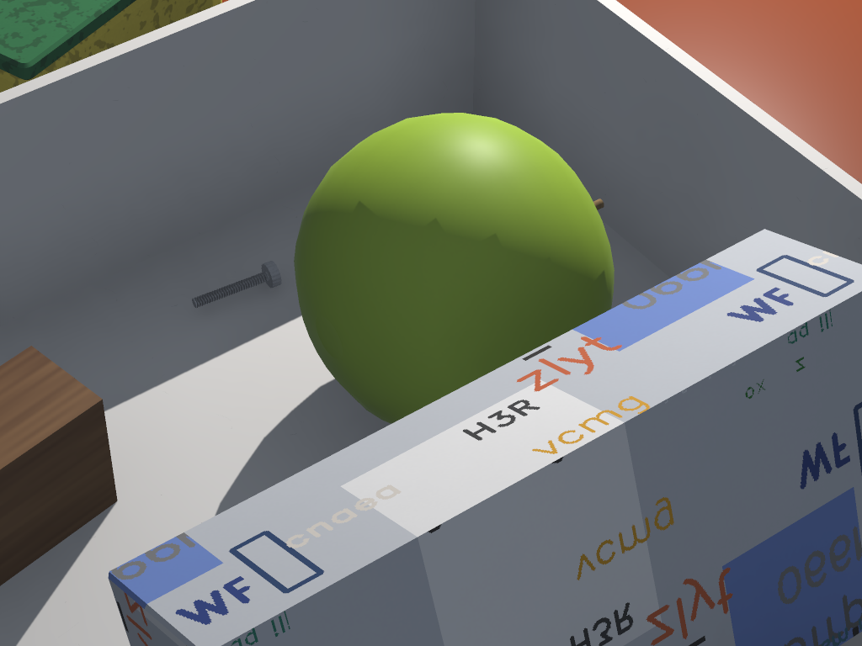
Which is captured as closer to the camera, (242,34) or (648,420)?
(648,420)

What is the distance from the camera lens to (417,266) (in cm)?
50.2

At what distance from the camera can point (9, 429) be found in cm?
50.8

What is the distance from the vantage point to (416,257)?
0.502 meters

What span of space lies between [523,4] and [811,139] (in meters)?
0.106

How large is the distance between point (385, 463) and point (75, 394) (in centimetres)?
11.0

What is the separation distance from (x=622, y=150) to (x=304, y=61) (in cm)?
9.2

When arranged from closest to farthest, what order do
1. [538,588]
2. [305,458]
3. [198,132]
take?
[538,588] < [305,458] < [198,132]

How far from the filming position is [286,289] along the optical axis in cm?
59.7

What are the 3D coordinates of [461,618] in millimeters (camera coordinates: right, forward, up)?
(6, 425, -58)

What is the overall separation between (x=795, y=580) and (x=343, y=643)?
0.119 meters

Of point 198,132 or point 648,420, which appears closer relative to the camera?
point 648,420

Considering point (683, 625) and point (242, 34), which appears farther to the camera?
point (242, 34)

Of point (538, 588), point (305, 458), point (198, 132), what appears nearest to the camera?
point (538, 588)

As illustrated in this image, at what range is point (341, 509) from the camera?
0.427 m

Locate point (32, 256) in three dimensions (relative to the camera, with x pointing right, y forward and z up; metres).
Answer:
(-0.107, 0.579, 0.018)

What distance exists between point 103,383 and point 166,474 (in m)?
0.038

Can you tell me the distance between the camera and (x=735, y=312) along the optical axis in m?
0.466

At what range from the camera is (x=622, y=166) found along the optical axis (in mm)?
598

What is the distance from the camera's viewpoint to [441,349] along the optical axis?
1.659ft

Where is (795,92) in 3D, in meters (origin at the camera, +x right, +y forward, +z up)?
(0.113, 0.667, 0.072)

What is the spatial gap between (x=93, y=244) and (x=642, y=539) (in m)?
0.209

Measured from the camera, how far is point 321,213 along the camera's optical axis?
523 millimetres
